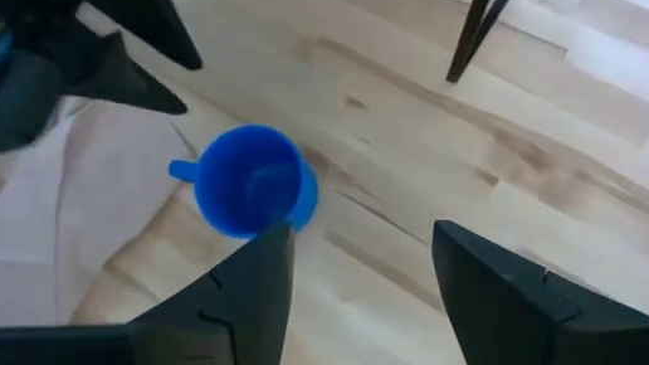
> Which is the more faraway one, pixel x=286, y=269 or pixel x=404, y=272?
pixel x=404, y=272
> Estimate the camera's range to pixel x=632, y=188. [centimeters]
35.5cm
> How far is pixel x=508, y=123 from me, looking through this camera (centimeters)?
38.0cm
> Could you estimate how far pixel x=35, y=242 is from the camera (centimeters)?
35.5cm
> Estimate the distance that separates pixel x=286, y=269 and pixel x=27, y=287. [centimeters]
37.3cm
> Is pixel x=27, y=287 more remote from the camera than pixel x=520, y=295?
yes
